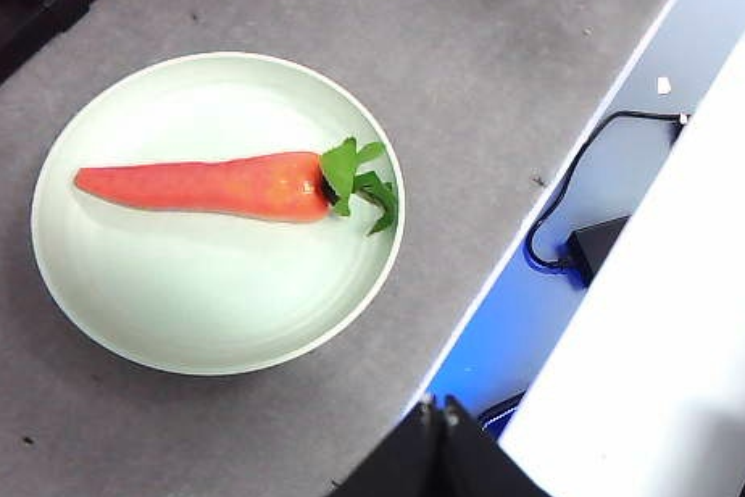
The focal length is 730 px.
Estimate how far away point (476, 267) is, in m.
0.437
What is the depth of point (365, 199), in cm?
43.7
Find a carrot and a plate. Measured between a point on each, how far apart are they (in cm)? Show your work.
Carrot: pixel (208, 184), depth ≈ 40.3 cm
Plate: pixel (202, 296), depth ≈ 40.9 cm
Offset across the image ≈ 6.2 cm
Depth offset = 40.9 − 40.3 = 0.6 cm
Distance = √(offset across the image² + depth offset²) = √(6.2² + 0.6²) = 6.2 cm
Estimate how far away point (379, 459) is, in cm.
10.3
